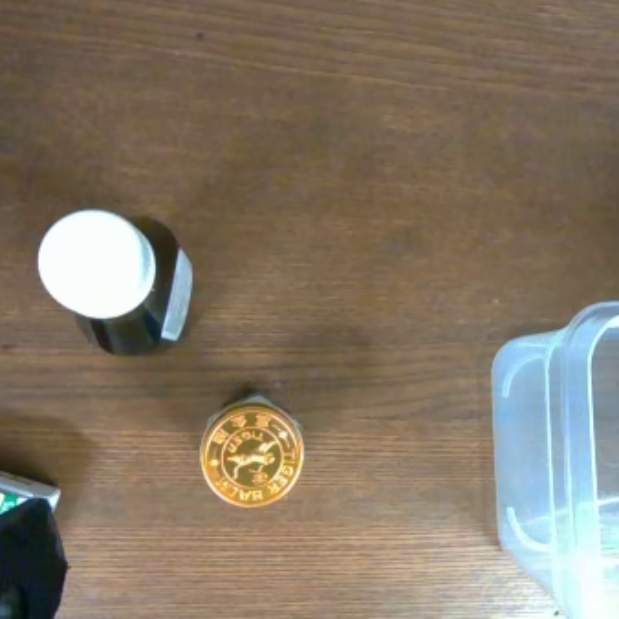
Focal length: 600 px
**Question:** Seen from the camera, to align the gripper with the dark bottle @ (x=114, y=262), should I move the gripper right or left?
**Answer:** left

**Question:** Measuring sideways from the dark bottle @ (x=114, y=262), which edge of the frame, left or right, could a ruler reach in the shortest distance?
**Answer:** left

